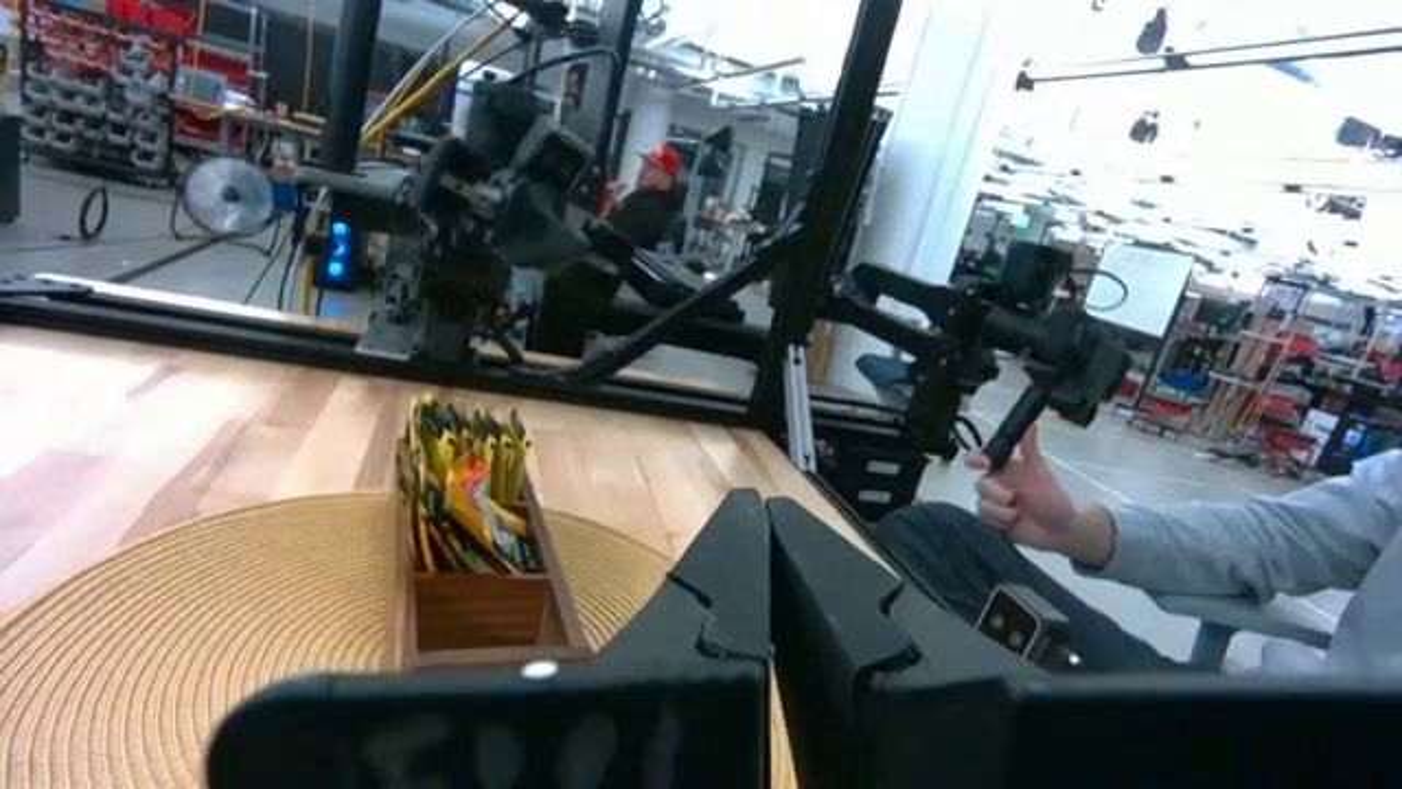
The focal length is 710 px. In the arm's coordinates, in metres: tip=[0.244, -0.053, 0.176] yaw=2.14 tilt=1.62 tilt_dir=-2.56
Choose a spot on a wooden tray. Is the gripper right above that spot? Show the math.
Wooden tray: pixel (474, 621)
Where the gripper would land: below the image
Gap right in the image ≈ -0.079 m
Gap up in the image ≈ 0.182 m
Image right, in the arm's axes = (cos(yaw), sin(yaw)) = (cos(2.14), sin(2.14)) = (-0.539, 0.842)
Image up, in the arm's axes = (-sin(yaw), cos(yaw)) = (-0.842, -0.539)
Move = gap right · image right + gap up · image up = -0.079 · (-0.539, 0.842) + 0.182 · (-0.842, -0.539) = (-0.111, -0.165) m
Target = tip + move = (0.244, -0.053) + (-0.111, -0.165) = (0.133, -0.218) m
Length of the move = √((-0.111)² + (-0.165)²) = 0.199 m
Lined up (within 0.02 m)? 0.199 ≥ 0.02, so no
